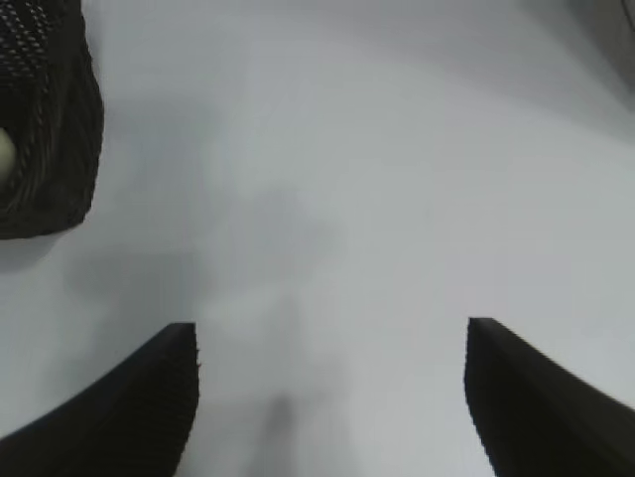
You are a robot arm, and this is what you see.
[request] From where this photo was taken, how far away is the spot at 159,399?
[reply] 3.8 inches.
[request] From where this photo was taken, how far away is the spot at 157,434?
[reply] 3.8 inches.
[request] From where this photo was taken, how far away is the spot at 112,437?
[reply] 3.1 inches.
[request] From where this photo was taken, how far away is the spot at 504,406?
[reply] 3.9 inches.
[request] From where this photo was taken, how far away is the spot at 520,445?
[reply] 3.7 inches.
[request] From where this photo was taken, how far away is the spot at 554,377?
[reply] 3.6 inches.
